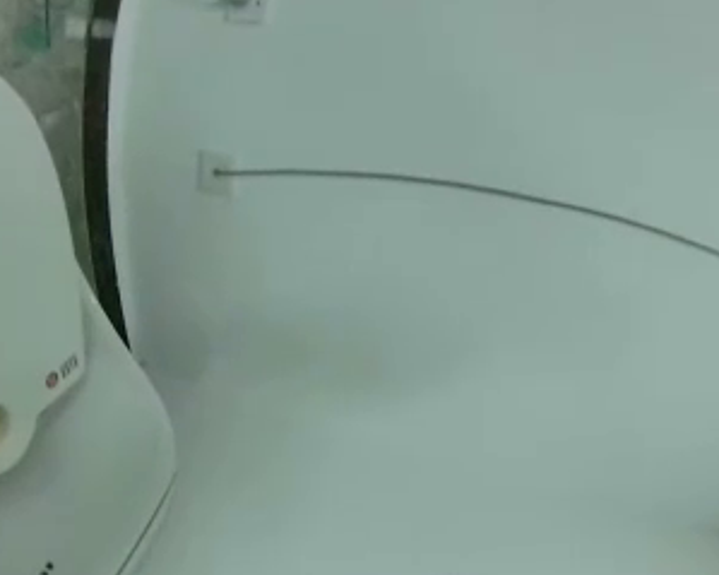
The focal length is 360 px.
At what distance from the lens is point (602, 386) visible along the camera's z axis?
55.2 cm

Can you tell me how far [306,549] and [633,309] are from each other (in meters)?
0.721

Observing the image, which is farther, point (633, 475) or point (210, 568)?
point (633, 475)

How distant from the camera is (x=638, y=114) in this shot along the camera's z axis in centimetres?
55.4

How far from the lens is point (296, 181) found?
1.539 ft

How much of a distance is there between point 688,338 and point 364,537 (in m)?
0.780

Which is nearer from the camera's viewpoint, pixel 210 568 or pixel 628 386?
pixel 210 568

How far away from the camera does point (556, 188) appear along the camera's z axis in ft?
1.838

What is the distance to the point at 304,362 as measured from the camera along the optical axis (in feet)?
1.636

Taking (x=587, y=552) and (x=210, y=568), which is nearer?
(x=210, y=568)

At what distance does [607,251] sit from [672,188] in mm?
199

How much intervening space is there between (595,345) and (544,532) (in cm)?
37.5

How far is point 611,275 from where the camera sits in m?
0.579

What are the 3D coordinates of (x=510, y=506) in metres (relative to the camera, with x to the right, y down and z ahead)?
(0.254, 0.372, 0.508)

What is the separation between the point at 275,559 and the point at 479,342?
425 mm

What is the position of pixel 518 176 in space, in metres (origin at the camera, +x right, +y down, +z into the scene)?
(0.232, -0.182, 0.543)

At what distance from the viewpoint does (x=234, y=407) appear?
523 mm

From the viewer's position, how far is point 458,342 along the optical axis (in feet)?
1.612

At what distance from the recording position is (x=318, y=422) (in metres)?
0.504

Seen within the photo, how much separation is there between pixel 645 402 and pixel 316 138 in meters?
0.771

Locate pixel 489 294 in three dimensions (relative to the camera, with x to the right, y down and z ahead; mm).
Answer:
(183, 4, 507)
